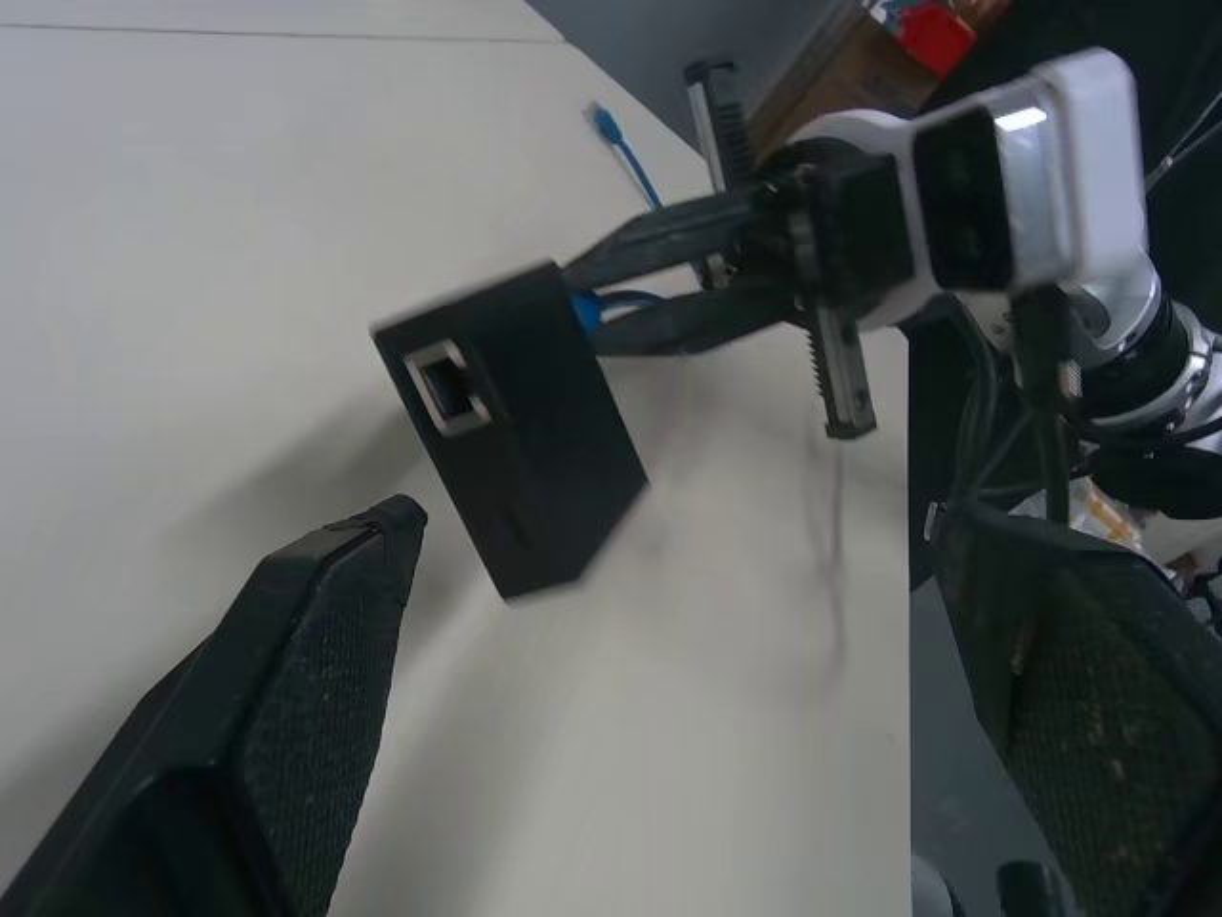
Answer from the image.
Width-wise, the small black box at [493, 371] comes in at 3.6cm.
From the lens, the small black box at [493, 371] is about 13.2cm away.
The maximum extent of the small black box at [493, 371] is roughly 5.4cm.
